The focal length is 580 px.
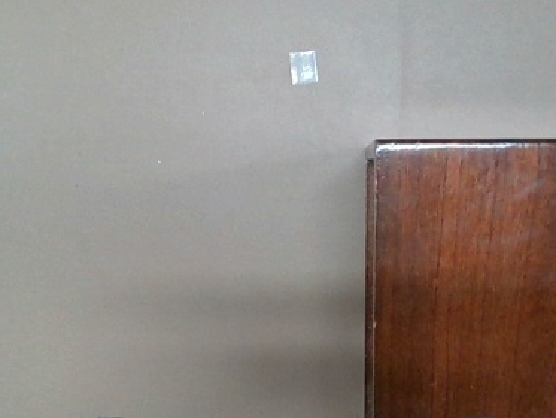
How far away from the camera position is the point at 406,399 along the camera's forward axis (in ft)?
1.157

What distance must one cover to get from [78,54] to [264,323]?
316 mm

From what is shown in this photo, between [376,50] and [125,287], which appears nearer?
[376,50]

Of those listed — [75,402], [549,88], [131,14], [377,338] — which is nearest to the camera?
[377,338]

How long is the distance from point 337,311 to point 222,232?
13.7 cm

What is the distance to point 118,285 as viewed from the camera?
1.922 feet

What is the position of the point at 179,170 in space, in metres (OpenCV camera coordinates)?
(-0.095, -0.036, 0.570)

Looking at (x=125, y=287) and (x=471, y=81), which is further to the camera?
(x=125, y=287)

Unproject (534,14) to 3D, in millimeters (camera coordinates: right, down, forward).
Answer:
(235, -178, 523)

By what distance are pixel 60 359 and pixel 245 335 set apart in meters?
0.195

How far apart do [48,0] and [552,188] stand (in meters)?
0.485

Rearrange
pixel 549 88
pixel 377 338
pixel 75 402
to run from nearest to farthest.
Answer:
1. pixel 377 338
2. pixel 549 88
3. pixel 75 402

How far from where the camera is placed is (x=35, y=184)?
0.587 meters

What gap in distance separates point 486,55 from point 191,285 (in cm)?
35.7

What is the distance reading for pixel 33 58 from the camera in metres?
0.576

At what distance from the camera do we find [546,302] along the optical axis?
0.339m

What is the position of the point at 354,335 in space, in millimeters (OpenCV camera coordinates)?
(75, 125, 562)

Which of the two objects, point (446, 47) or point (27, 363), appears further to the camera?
point (27, 363)

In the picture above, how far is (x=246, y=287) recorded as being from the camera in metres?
0.571

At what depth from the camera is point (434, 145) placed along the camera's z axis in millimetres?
339

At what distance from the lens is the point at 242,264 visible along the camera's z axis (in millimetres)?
570

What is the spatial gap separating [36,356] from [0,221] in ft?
0.467

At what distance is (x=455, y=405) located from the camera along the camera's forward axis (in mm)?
350
